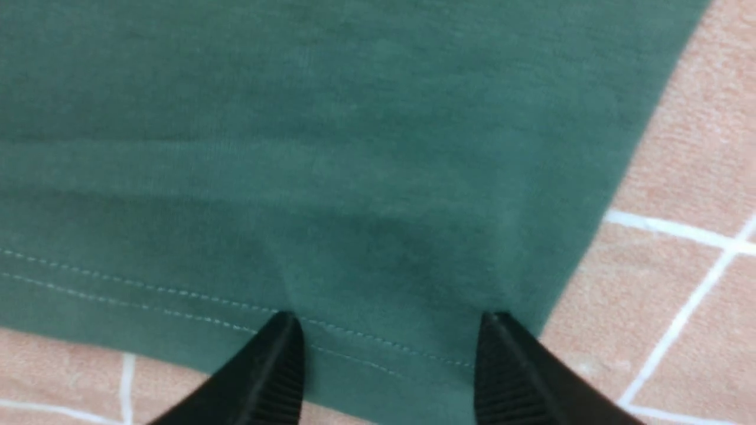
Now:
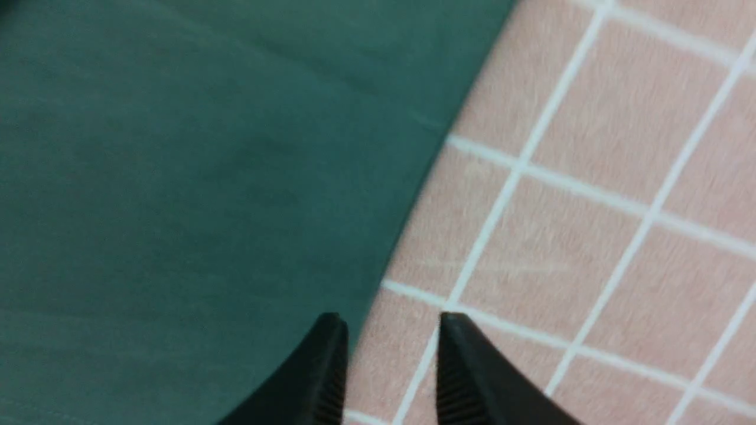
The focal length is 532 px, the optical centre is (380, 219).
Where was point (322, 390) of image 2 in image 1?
on the gripper
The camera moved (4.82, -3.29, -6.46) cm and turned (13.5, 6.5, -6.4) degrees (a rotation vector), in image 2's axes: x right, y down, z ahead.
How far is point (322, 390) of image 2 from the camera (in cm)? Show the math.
Same point in image 1: it moves with the camera, so can't triangulate
Depth by eye ≈ 8.6 cm
